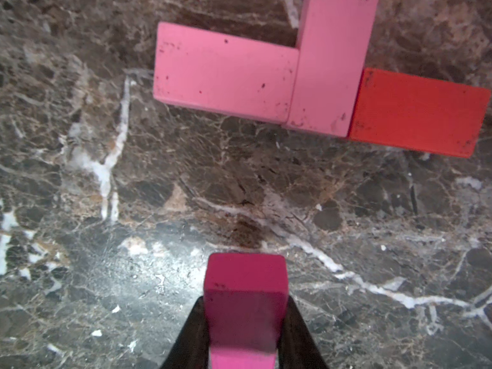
Q: Which has the larger depth value, the red block seen at column 415, row 112 or the magenta block seen at column 246, row 297?
A: red block
Q: What is the longest dimension of the red block seen at column 415, row 112, in cm? Number only.
A: 6.1
Q: what is distance between the red block seen at column 415, row 112 and the lighter pink block seen at column 332, row 58
In cm, please. Number only.
A: 4.6
